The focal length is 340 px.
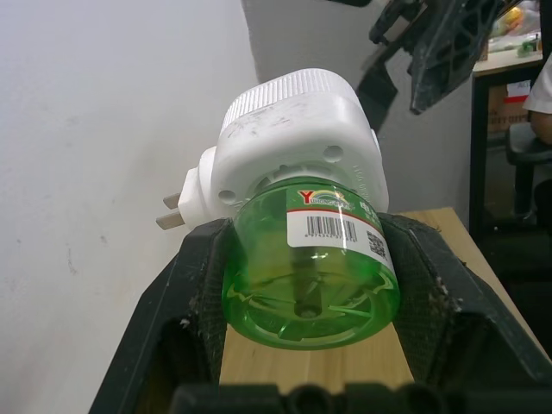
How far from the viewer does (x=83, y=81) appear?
0.237 m

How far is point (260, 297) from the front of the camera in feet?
0.259

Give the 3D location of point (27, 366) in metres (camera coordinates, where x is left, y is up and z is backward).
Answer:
(0.125, -0.081, -0.171)

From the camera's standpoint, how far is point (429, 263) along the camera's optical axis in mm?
69

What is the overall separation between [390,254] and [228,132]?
0.196 feet

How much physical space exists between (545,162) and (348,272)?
99.5cm

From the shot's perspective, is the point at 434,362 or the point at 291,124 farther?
the point at 291,124

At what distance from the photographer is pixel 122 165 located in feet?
0.867

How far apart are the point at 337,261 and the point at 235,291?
0.97 inches

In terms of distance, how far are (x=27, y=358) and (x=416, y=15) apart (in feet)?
0.855

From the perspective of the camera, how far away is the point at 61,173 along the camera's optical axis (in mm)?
209

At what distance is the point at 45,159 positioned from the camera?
19.9cm

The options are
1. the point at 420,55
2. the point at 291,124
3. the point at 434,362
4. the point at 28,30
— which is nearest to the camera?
the point at 434,362

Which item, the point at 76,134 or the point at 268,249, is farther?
the point at 76,134

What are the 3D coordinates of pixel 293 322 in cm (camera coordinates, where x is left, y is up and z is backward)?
(-0.5, -2.9, -8.5)

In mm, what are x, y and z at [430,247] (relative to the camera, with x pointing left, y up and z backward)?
(-34, -9, -73)

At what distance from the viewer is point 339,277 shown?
73 millimetres

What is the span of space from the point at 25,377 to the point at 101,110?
0.176 metres

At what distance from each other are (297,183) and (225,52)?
0.485m

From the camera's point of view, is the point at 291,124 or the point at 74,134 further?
the point at 74,134

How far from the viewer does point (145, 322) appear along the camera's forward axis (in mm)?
62

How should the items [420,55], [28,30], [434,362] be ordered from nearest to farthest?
[434,362], [420,55], [28,30]

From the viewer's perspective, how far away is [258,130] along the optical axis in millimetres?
100
